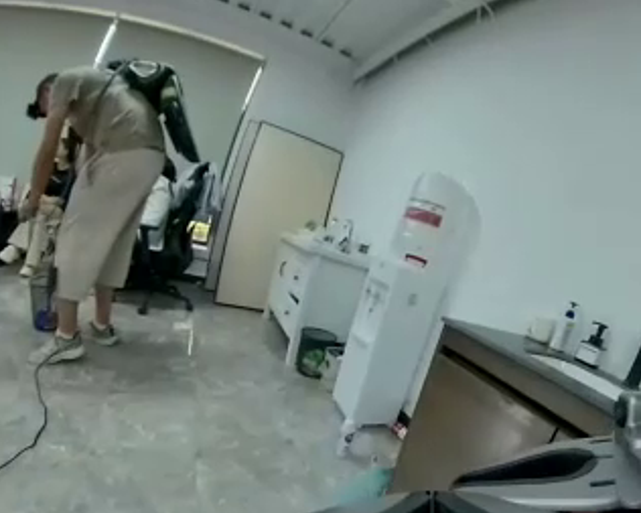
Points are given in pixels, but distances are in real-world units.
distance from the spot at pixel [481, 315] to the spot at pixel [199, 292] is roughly 2.90 m
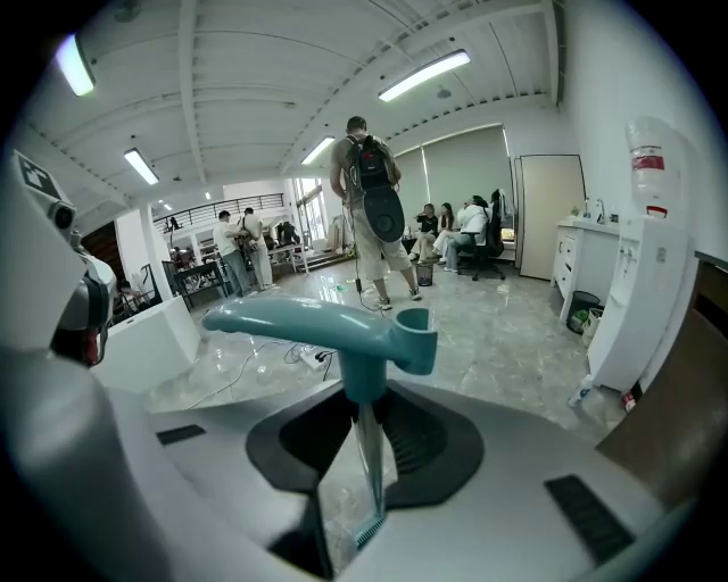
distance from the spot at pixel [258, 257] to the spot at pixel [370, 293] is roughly 2.34 m
